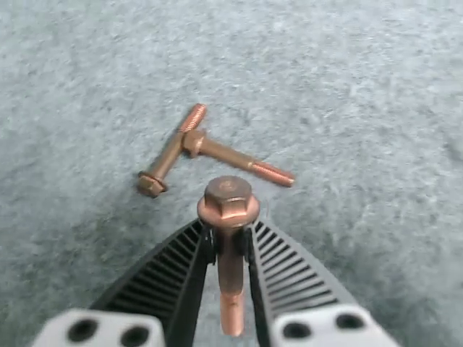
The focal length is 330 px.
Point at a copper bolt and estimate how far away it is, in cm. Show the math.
Position in the image: (197, 144)
Edges: (184, 137), (285, 186)
Apparent size = √((285 - 184)² + (186 - 137)²) = 112 px
Real size ≈ 7.3 cm
Depth = focal length × real size / apparent size = 330 × 7.3 / 112 = 21.5 cm
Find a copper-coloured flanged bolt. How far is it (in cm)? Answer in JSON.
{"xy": [228, 206], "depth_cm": 11.5}
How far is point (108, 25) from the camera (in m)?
0.280
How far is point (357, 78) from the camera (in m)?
0.257
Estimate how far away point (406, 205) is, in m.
0.208
